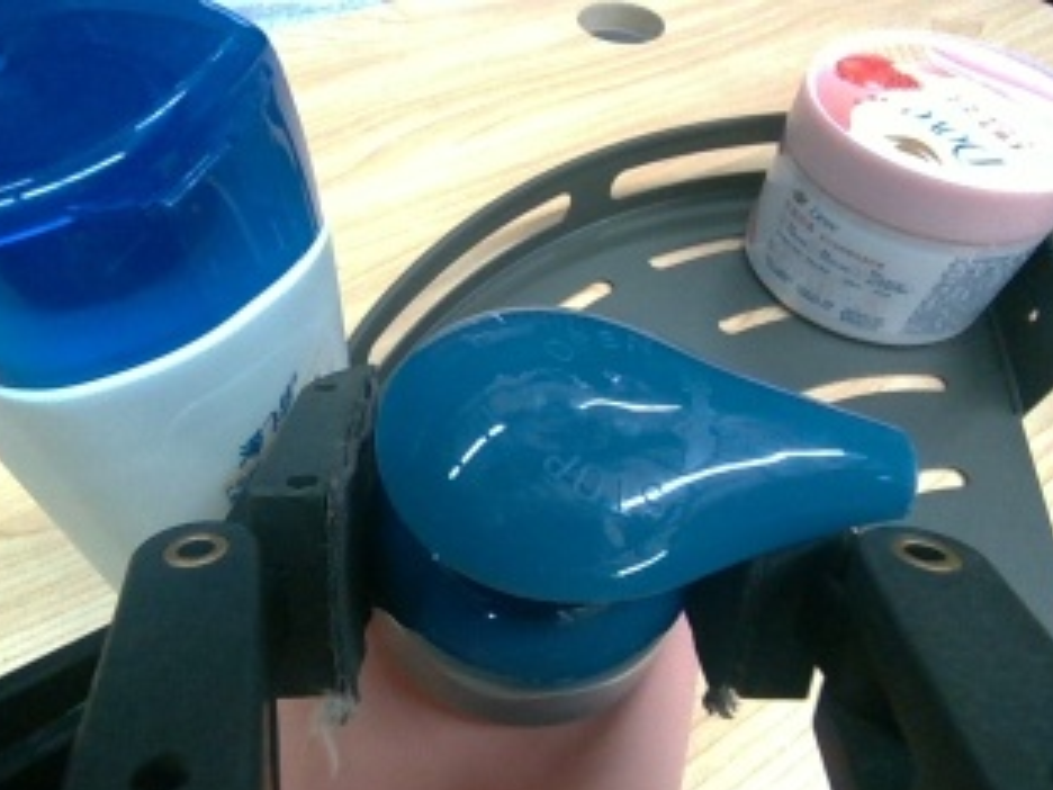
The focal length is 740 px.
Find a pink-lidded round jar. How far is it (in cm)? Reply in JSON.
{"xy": [933, 170], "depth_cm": 21.9}
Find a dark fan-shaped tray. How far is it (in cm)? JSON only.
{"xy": [950, 423], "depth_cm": 25.0}
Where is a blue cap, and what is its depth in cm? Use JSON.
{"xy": [72, 221], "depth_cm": 6.0}
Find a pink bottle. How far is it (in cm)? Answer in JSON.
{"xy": [612, 457], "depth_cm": 6.9}
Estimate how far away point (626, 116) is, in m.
0.362
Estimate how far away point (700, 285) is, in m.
0.287
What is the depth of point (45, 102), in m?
0.064
